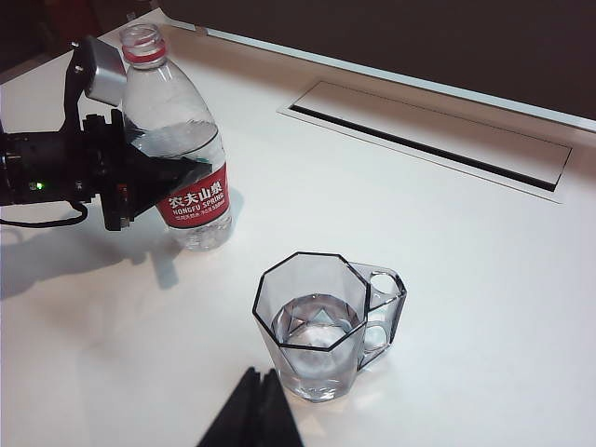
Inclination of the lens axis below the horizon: 46 degrees
